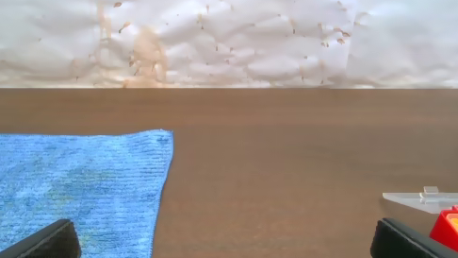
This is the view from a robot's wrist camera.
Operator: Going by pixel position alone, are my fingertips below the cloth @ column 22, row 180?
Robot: Yes
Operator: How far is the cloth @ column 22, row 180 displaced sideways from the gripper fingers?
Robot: 0.251 m to the left
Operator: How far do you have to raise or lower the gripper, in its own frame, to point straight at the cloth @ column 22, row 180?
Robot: 0.150 m down
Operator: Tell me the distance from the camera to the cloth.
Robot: Approx. 0.367 m
